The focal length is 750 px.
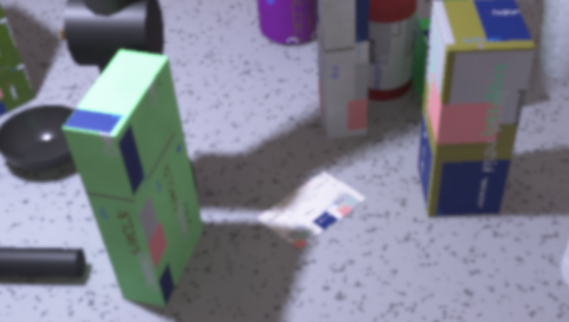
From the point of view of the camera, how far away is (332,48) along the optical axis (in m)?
0.686

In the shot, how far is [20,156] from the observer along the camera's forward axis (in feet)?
2.461

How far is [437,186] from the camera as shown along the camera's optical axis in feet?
2.104

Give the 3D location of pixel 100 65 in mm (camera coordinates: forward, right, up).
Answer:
(594, -137, 70)

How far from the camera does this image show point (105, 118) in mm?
505

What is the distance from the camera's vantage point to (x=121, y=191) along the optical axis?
1.732 feet

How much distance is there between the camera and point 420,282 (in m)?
0.613

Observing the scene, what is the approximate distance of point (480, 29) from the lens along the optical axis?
568 mm

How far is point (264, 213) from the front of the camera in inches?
26.88

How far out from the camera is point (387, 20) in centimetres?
73.3
